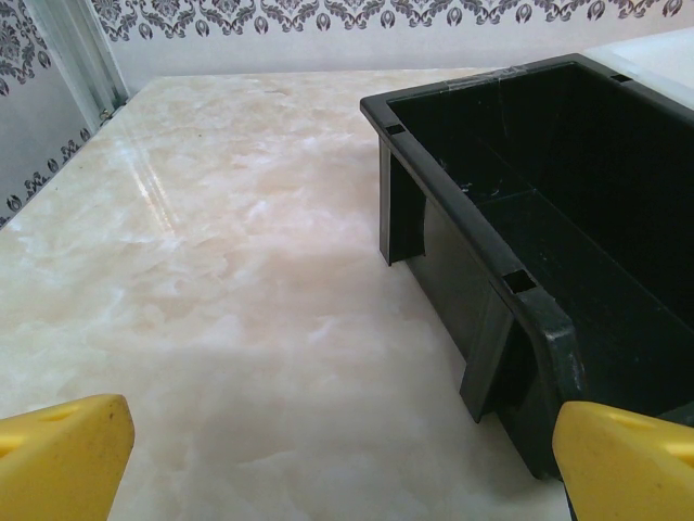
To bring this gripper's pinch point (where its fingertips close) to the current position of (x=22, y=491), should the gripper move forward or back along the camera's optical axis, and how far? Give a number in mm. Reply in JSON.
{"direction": "back", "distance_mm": 29}

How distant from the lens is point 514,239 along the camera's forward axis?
23.5cm

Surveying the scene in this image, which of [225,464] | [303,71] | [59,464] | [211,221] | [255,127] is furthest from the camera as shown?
[303,71]

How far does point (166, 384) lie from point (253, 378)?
0.130 ft

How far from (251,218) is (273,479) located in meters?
0.158

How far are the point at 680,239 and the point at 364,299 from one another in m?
0.141

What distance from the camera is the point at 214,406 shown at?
182 millimetres

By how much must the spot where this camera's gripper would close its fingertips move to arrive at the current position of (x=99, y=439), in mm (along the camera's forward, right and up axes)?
(-11, -48, 0)

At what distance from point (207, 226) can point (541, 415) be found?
8.35 inches

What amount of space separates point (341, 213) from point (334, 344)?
0.315 ft

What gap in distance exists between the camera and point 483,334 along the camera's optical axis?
0.140m

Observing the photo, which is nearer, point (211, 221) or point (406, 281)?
point (406, 281)

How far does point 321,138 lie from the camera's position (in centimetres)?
33.2

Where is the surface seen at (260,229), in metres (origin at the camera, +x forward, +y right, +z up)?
(0.261, -0.048, 0.021)

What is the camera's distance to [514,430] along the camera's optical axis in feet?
0.511

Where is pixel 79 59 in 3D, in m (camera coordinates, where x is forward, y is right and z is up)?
(0.422, -0.261, 0.205)

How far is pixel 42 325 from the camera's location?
0.727 ft

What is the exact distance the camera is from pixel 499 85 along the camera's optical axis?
0.680 feet

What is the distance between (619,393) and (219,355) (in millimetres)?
172

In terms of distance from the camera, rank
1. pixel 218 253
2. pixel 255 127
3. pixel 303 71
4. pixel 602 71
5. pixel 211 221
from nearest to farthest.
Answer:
pixel 602 71 < pixel 218 253 < pixel 211 221 < pixel 255 127 < pixel 303 71

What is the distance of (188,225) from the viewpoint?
270 mm

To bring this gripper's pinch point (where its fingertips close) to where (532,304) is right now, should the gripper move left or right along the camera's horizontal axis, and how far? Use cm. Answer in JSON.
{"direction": "right", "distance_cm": 4.9}

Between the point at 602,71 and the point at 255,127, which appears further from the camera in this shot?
the point at 255,127

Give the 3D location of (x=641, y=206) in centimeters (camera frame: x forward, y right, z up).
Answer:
(19.5, 13.9, 2.6)

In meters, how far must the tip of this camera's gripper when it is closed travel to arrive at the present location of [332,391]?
0.092

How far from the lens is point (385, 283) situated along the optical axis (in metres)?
0.223

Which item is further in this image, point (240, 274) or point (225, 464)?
point (240, 274)
